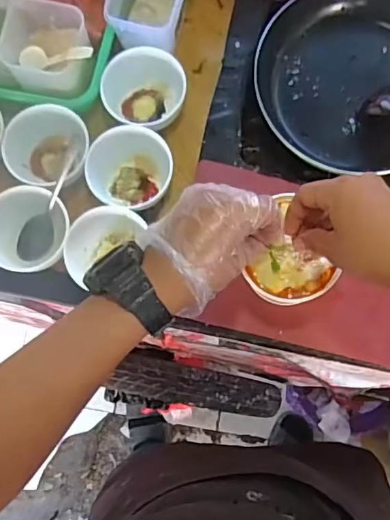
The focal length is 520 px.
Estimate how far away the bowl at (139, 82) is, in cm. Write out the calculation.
Edge pixels: (99, 89), (186, 89)
Physical size ≈ 9.9 cm
Apparent size = 186 - 99 = 87 px
Depth = focal length × physical size / apparent size = 520 × 9.9 / 87 = 59.2 cm
